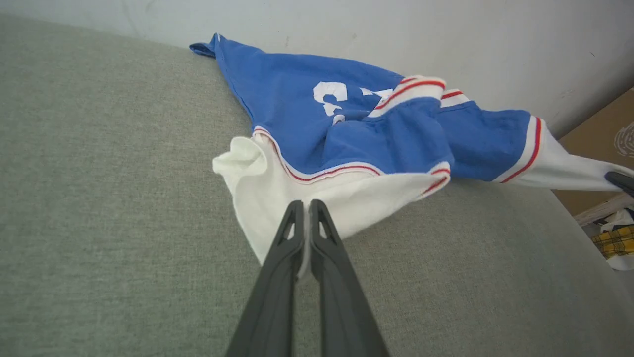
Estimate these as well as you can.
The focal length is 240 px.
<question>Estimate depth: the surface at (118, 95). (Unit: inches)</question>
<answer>8.4 inches, roughly.</answer>
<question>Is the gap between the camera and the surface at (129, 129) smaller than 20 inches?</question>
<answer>Yes.</answer>
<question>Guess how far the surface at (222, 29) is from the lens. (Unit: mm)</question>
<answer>Depth: 427 millimetres.</answer>
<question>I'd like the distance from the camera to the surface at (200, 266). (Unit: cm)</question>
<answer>It's roughly 15.2 centimetres from the lens.</answer>
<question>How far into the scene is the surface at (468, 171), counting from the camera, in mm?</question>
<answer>Maybe 279 millimetres.</answer>
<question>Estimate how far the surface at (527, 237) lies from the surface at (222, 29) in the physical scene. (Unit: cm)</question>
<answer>Looks like 57.2 centimetres.</answer>
